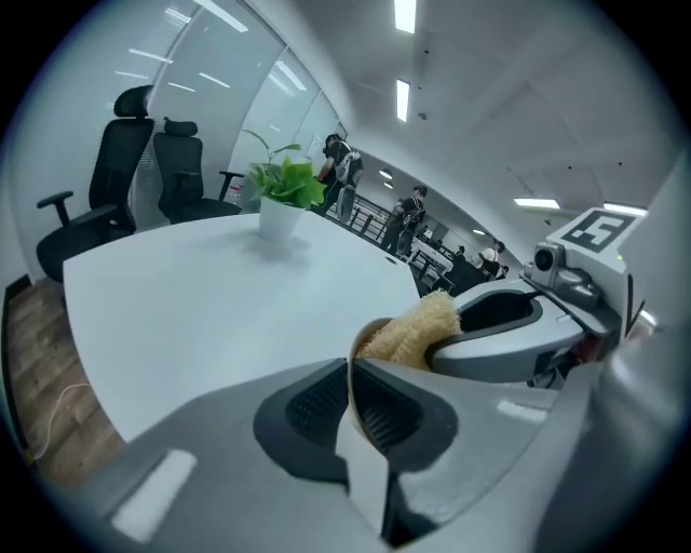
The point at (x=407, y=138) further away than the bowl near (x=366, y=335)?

yes

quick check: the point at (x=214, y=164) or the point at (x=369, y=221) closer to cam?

the point at (x=214, y=164)

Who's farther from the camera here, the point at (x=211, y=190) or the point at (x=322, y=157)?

the point at (x=322, y=157)

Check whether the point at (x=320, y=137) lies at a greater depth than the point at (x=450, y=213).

no

